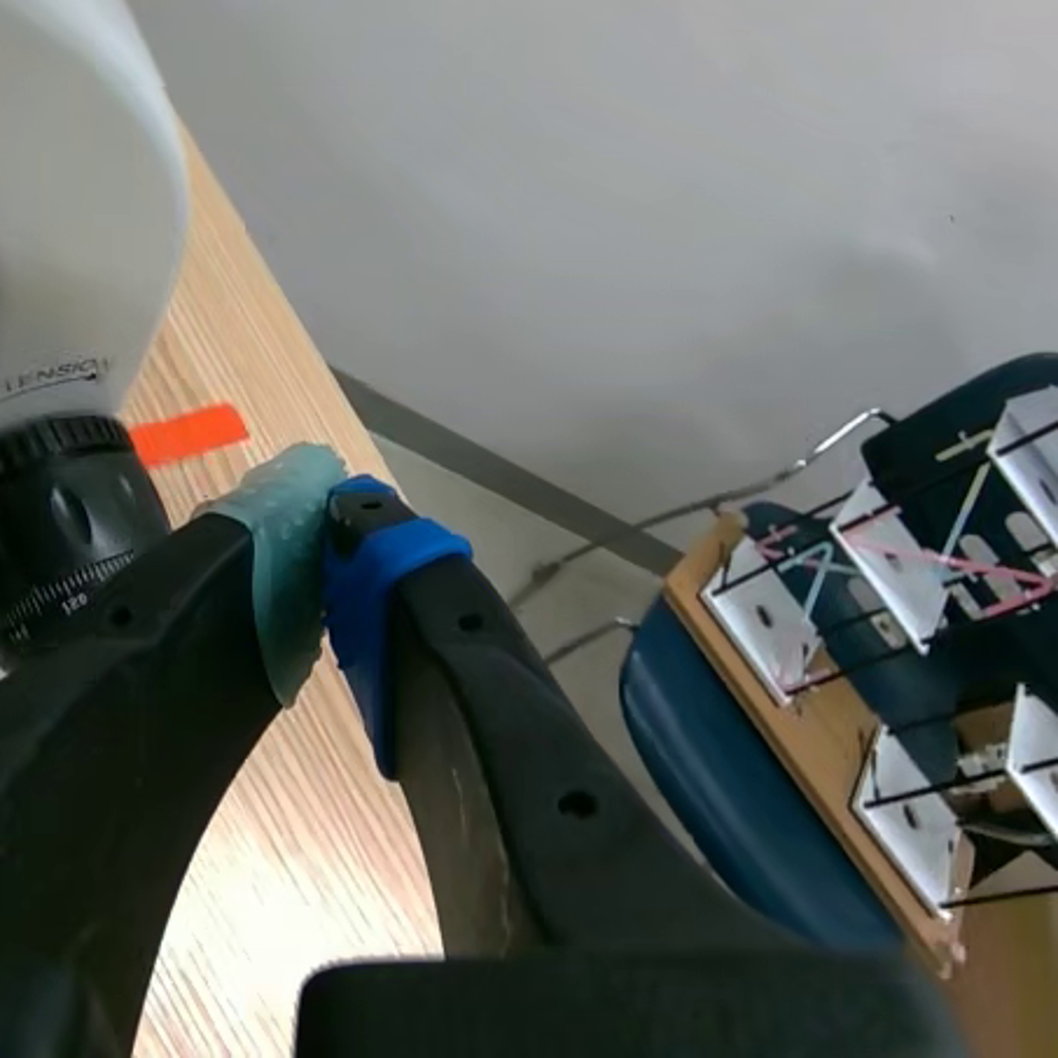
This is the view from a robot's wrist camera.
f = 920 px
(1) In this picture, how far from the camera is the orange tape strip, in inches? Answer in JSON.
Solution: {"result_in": 15.9}
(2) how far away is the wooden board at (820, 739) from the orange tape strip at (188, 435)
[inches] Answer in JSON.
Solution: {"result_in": 34.2}
